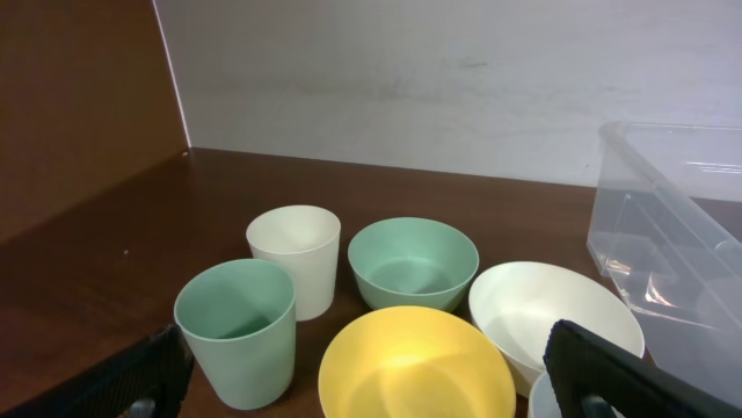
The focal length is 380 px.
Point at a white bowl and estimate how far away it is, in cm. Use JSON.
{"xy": [526, 294], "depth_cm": 34.1}
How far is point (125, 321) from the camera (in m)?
0.337
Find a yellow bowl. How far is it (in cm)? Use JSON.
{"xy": [410, 366], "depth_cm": 28.7}
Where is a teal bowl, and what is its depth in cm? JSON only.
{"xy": [413, 257], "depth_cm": 40.9}
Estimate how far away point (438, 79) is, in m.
0.563
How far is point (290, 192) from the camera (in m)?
0.565
